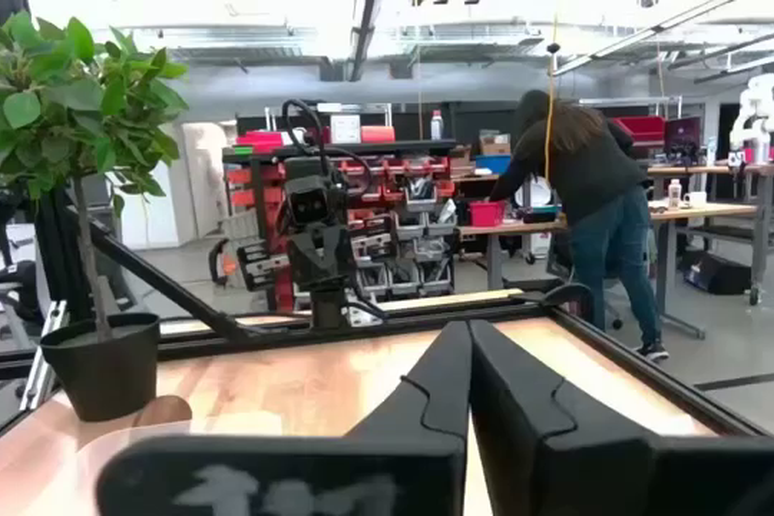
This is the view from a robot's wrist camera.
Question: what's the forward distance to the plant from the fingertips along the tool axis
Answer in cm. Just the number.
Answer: 31.1

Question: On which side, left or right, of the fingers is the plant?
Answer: left

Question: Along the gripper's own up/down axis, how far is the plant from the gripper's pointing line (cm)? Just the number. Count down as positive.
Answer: -4.2

